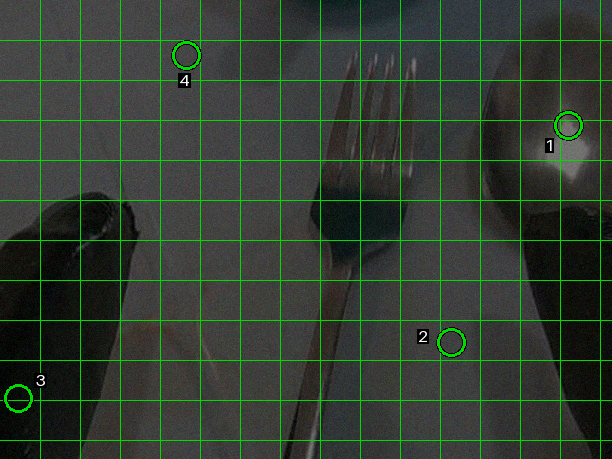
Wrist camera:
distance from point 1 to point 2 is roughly 0.05 m
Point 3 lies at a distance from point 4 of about 0.16 m.
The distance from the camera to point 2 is 0.12 m.
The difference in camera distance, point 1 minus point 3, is 0.07 m.
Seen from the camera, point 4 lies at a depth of 0.20 m.
